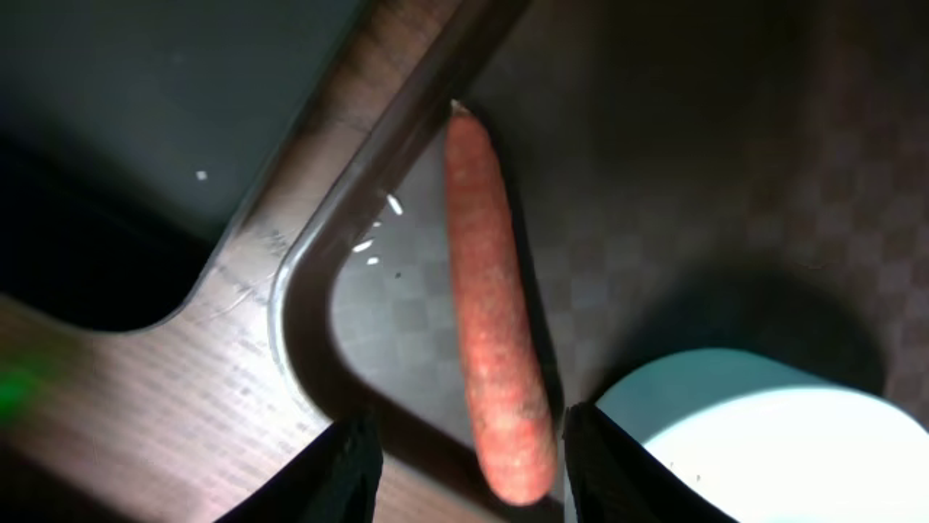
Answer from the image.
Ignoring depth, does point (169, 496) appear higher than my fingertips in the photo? No.
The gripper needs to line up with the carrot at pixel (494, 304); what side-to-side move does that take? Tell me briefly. For the carrot at pixel (494, 304): 0.9 centimeters right.
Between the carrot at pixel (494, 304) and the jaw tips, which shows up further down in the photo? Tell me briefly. In the photo, the jaw tips appear further down.
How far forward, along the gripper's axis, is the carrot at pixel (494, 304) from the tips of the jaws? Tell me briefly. Roughly 5.0 centimeters ahead of the tips.
